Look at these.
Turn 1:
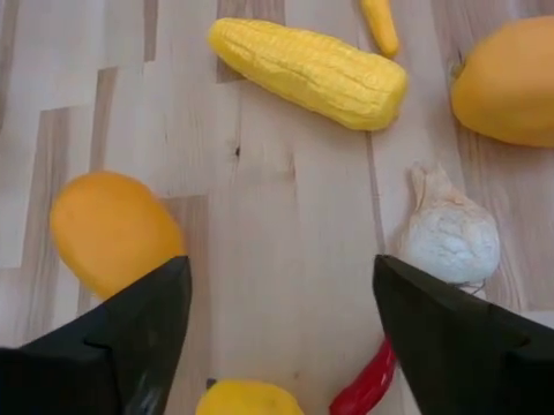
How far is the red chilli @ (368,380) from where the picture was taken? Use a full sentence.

The z-distance from the camera to the red chilli @ (368,380) is 17.5 cm.

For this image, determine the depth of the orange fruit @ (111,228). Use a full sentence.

From where the picture was taken, the orange fruit @ (111,228) is about 16.7 cm away.

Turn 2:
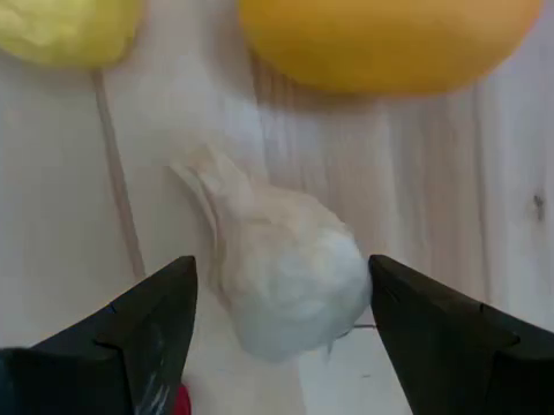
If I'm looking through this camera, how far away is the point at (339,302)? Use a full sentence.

The distance from the camera to the point at (339,302) is 9.8 cm.

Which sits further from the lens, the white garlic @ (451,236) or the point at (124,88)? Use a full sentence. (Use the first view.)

In terms of distance to the camera, between the point at (124,88) and the white garlic @ (451,236) the larger belongs to the point at (124,88).

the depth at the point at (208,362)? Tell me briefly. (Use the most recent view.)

The point at (208,362) is at a depth of 12.4 cm.

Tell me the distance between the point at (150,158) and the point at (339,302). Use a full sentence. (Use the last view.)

Measured point to point, the point at (150,158) and the point at (339,302) are 6.9 cm apart.

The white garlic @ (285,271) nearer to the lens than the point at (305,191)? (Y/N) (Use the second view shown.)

Y

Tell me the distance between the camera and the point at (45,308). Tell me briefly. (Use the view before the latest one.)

The depth of the point at (45,308) is 21.5 cm.

